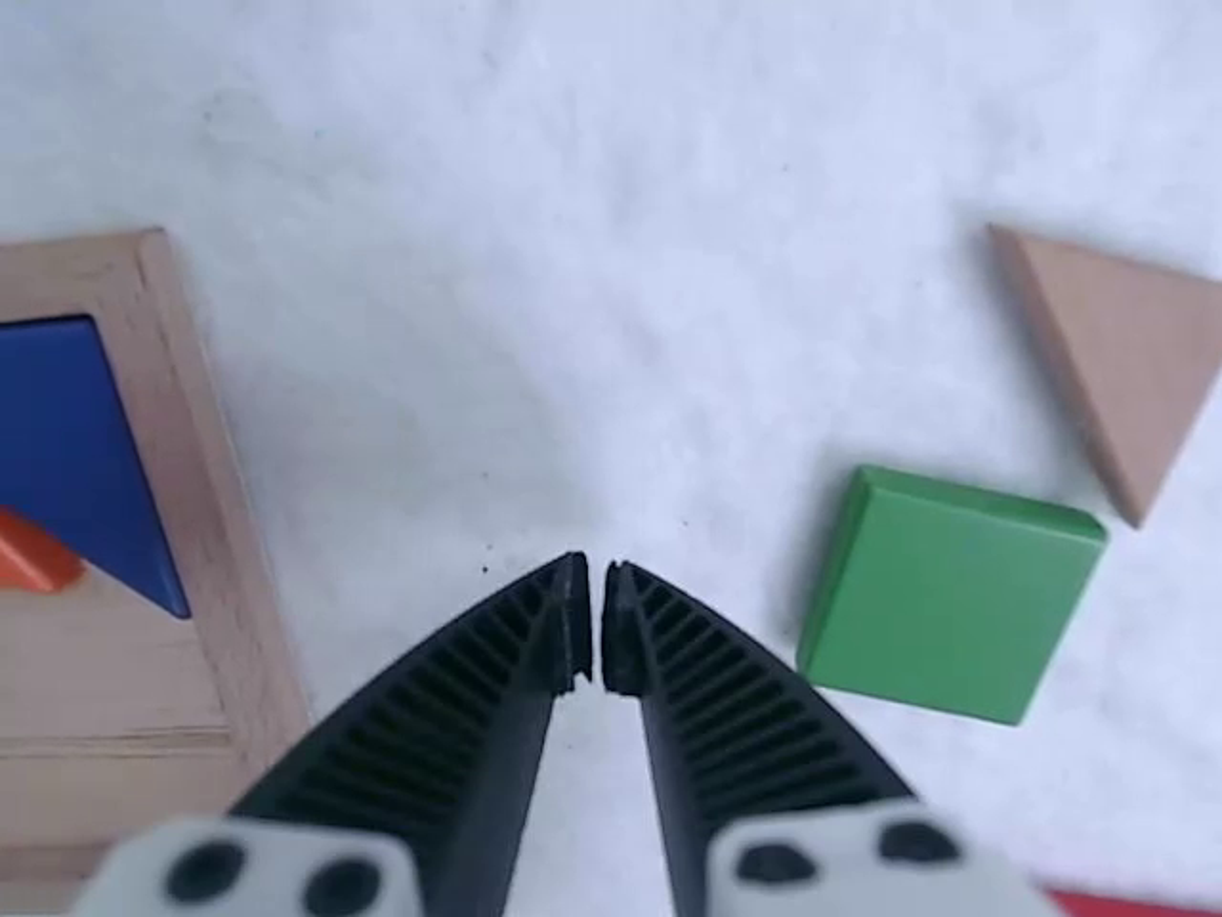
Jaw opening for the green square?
37 millimetres

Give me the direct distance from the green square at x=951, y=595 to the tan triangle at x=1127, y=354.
41 millimetres

